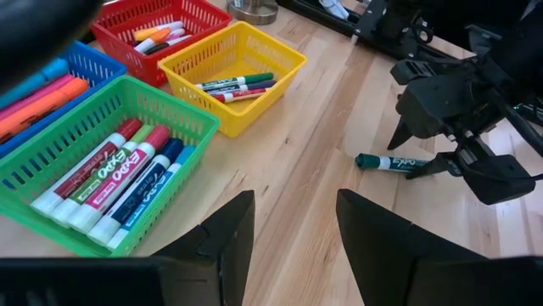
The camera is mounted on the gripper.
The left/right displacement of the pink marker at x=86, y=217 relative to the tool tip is 16 centimetres left.
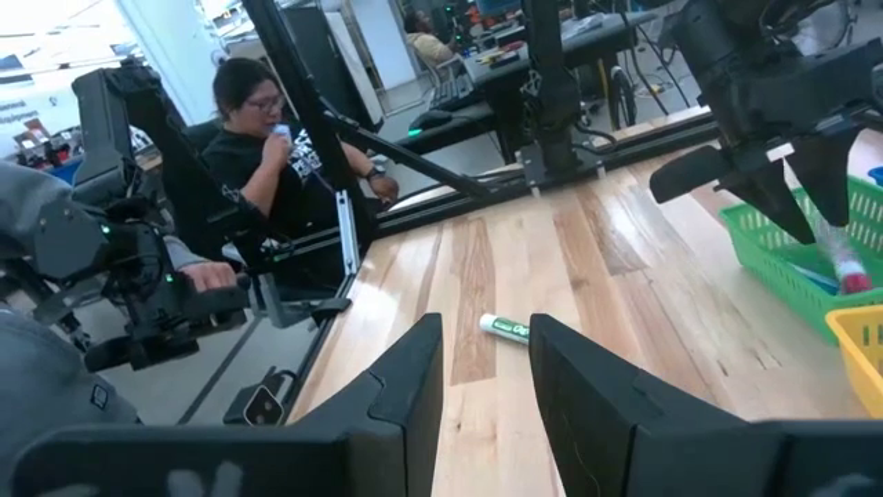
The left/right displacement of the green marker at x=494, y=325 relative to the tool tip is 4 centimetres right.
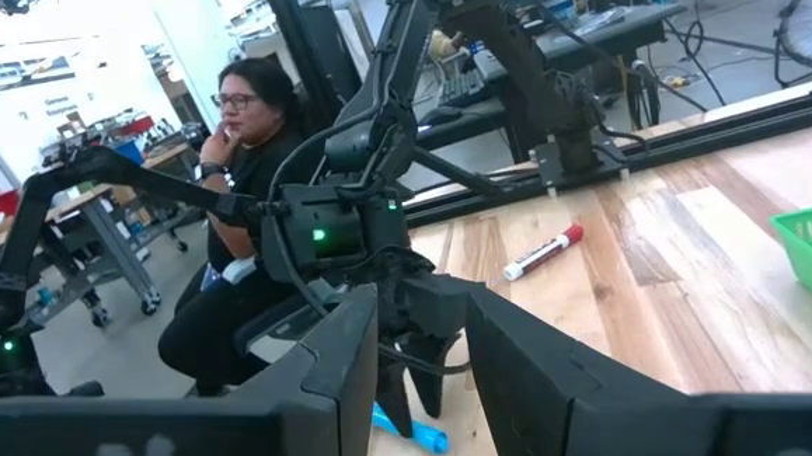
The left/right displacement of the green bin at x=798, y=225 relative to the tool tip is 35 centimetres right.
